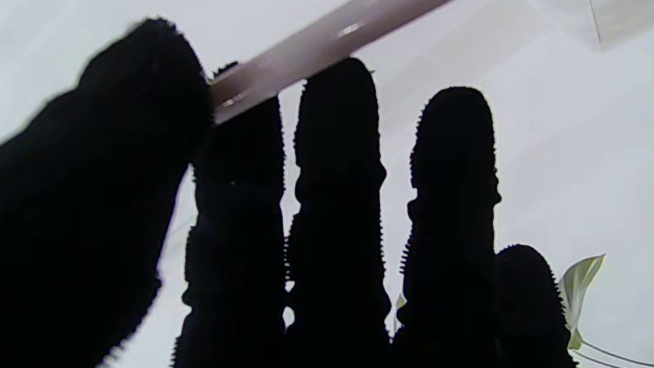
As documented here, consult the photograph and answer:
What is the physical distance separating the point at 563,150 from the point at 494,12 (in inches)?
5.97

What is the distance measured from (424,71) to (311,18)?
113 mm

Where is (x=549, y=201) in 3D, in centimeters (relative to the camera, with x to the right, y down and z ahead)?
(22.8, 1.9, 45.8)

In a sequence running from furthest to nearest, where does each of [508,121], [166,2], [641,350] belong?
1. [641,350]
2. [508,121]
3. [166,2]

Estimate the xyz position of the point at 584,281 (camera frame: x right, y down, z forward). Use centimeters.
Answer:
(27.9, 10.6, 48.1)

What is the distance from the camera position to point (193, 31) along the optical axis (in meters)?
0.39

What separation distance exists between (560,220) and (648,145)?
0.343 ft

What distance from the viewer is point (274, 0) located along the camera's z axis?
379 mm

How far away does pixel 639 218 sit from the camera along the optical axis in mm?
451

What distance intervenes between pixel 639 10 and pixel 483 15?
0.13 m

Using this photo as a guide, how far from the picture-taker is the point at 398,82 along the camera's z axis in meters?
0.41

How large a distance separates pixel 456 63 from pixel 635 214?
244mm

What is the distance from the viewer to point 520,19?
396mm

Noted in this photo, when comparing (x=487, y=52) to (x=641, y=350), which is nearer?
(x=487, y=52)

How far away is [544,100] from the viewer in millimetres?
423

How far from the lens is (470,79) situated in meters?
0.42

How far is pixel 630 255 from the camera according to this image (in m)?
0.46

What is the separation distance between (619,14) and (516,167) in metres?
0.16

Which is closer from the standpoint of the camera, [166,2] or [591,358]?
[166,2]

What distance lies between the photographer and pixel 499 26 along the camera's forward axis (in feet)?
1.31

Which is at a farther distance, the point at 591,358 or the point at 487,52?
the point at 591,358

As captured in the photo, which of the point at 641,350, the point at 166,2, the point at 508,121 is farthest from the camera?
the point at 641,350

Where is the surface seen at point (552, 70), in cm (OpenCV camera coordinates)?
(20.7, -10.4, 41.2)
